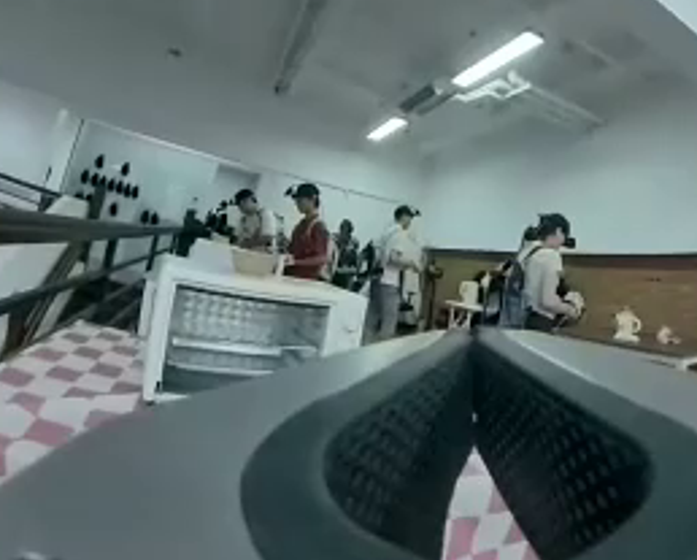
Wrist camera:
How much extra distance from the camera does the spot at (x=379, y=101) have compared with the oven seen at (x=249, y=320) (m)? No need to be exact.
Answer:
Approximately 4.7 meters
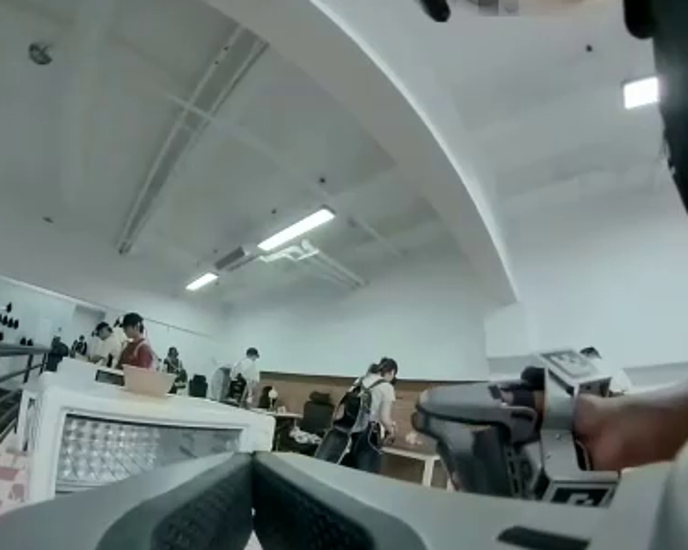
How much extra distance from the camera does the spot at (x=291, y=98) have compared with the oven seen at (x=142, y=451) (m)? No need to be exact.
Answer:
Approximately 1.9 meters
